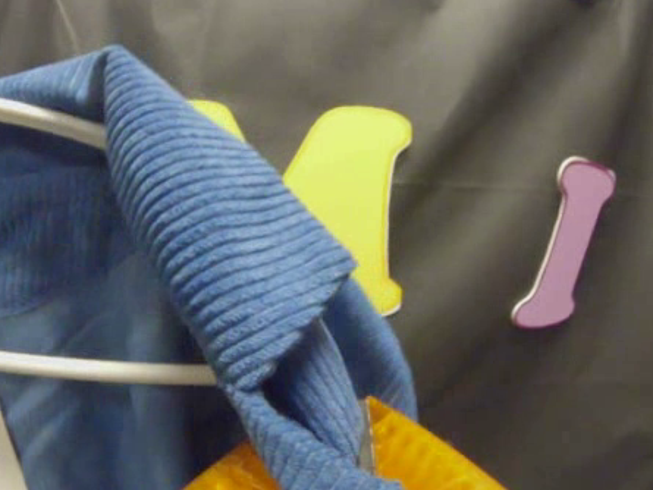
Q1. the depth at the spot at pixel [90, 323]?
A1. 14.3 cm

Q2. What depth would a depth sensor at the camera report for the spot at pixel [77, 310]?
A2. 14.3 cm

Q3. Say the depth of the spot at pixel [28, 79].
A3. 12.3 cm

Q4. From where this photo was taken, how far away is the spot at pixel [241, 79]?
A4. 56.2 cm

